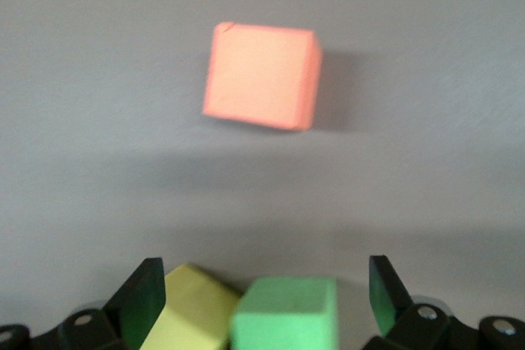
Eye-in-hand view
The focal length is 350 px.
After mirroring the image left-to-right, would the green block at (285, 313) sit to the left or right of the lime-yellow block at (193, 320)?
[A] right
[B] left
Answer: [B] left
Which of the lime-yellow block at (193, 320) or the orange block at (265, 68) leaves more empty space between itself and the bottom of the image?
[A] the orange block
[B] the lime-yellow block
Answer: [A] the orange block
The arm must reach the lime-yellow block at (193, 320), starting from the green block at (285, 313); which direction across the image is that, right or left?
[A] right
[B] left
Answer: [B] left
